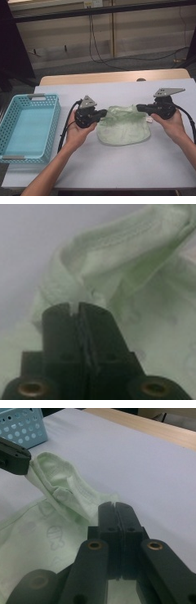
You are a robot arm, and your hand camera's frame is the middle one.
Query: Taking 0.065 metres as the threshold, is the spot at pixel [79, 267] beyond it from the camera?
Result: yep
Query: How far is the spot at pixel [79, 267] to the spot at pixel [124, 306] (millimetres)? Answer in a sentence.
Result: The straight-line distance between the spot at pixel [79, 267] and the spot at pixel [124, 306] is 81 millimetres.
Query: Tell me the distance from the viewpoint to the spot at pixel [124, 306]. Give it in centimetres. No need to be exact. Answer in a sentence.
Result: The z-distance from the camera to the spot at pixel [124, 306] is 23 centimetres.
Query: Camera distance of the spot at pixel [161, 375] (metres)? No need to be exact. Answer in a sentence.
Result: The spot at pixel [161, 375] lies at roughly 0.20 metres from the camera.
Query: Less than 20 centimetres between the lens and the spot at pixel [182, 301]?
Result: nope
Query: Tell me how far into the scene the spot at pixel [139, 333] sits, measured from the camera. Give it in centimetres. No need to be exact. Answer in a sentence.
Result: The range from the camera to the spot at pixel [139, 333] is 22 centimetres.
